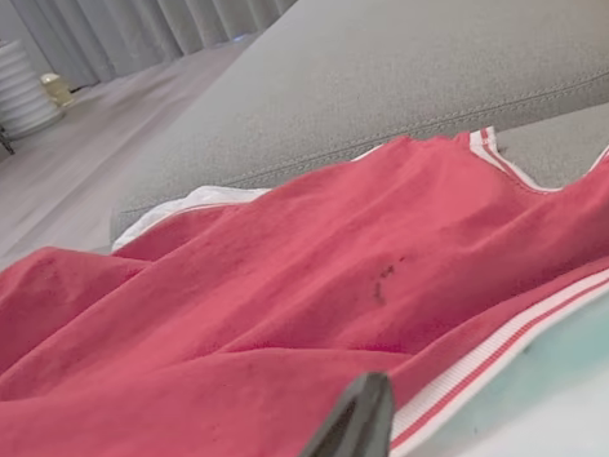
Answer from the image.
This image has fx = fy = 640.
(1) From the camera's viewpoint, is point (279,38) closer in than point (163,83)?
Solution: Yes
(2) From the camera's viewpoint, is point (379,40) closer in than point (467,278)?
Solution: No
(3) From the camera's viewpoint, is point (128,43) closer in than point (323,280)?
Solution: No
